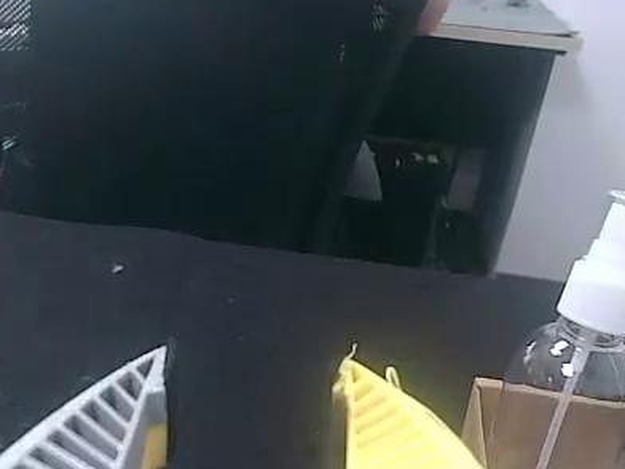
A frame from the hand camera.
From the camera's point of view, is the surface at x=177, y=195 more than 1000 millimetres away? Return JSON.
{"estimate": false}
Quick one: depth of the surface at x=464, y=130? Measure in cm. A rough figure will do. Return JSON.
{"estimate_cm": 161}
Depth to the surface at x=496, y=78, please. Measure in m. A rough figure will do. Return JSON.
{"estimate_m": 1.56}
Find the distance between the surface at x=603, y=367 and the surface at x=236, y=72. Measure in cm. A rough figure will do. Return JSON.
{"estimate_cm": 46}
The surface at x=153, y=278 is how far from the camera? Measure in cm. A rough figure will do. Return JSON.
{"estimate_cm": 41}
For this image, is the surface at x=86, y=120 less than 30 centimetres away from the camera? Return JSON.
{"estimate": false}
